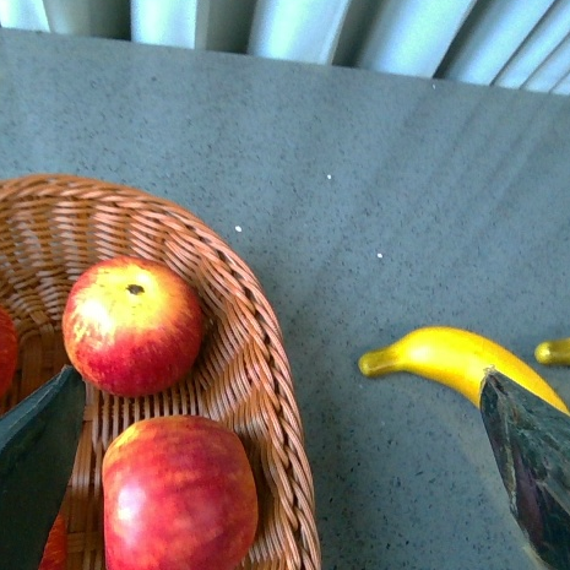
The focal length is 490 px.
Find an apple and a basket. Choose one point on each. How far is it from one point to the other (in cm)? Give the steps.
Apple: pixel (180, 501), depth ≈ 18.0 cm
Basket: pixel (17, 239), depth ≈ 29.4 cm
Offset across the image ≈ 15.4 cm
Depth offset = 29.4 - 18.0 = 11.4 cm
Straight-line distance = √(offset across the image² + depth offset²) = √(15.4² + 11.4²) = 19.2 cm
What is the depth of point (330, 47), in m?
0.528
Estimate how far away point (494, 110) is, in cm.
55.9
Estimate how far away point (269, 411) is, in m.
0.233
